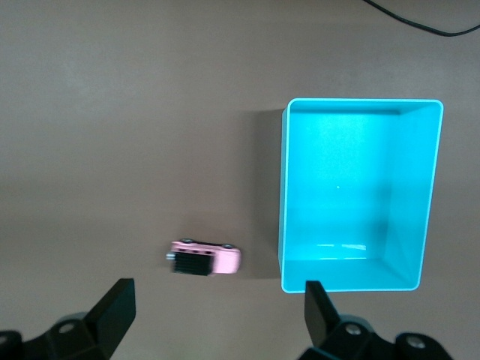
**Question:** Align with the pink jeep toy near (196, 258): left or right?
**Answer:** It's left for the pink jeep toy near (196, 258).

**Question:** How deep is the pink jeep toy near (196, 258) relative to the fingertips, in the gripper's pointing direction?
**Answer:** Roughly 381 mm.

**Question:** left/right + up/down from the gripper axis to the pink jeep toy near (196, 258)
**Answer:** Move 73 mm left and 133 mm down.

